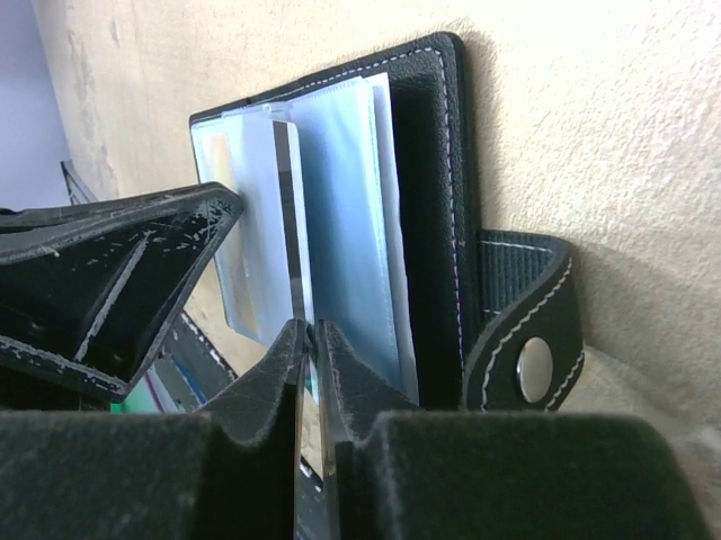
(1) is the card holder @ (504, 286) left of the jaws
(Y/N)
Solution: N
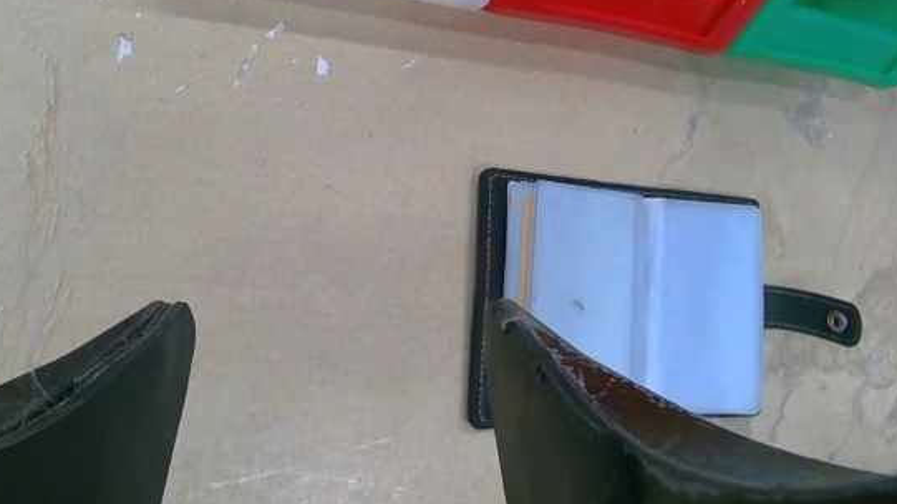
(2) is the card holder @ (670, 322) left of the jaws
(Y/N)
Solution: N
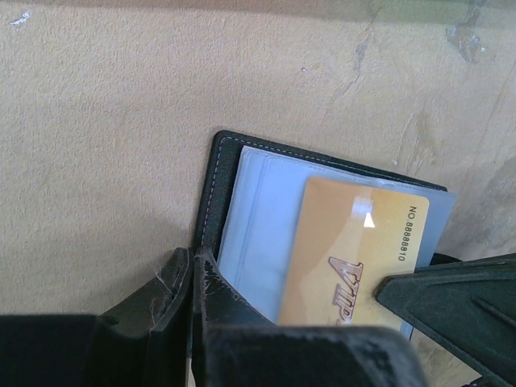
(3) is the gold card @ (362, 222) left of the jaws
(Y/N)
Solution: N
